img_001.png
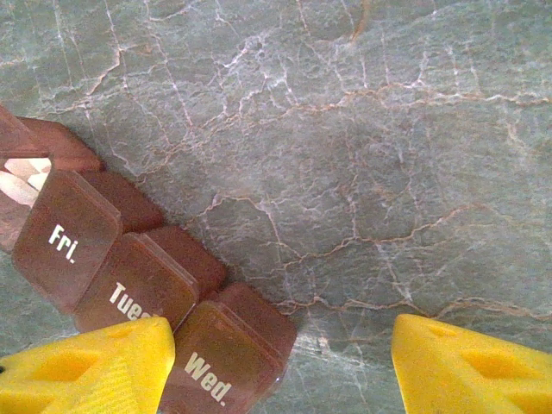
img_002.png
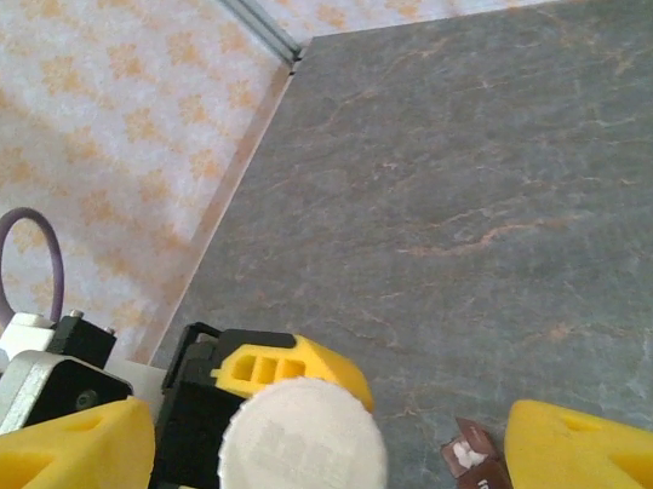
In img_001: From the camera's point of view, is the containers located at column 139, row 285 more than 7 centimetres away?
yes
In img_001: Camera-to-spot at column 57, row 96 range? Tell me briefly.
It's 12.0 centimetres away.
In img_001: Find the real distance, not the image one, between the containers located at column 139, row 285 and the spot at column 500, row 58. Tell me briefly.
About 11.1 centimetres apart.
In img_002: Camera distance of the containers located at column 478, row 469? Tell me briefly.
Somewhere near 36.4 centimetres.
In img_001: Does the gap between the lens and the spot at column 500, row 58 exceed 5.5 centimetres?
yes
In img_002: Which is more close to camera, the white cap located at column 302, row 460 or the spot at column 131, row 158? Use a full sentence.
The nearer one is the white cap located at column 302, row 460.
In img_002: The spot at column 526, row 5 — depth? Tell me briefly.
About 54.0 centimetres from the camera.
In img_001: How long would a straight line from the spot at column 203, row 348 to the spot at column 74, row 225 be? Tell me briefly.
Roughly 5.1 centimetres in a straight line.
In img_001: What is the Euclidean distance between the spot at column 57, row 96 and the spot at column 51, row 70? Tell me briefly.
My estimate is 0.9 centimetres.
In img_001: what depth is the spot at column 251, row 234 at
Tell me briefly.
10.6 centimetres.
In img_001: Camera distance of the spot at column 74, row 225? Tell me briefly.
Looks like 9.6 centimetres.
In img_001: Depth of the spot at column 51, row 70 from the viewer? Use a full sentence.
The camera is 12.0 centimetres from the spot at column 51, row 70.
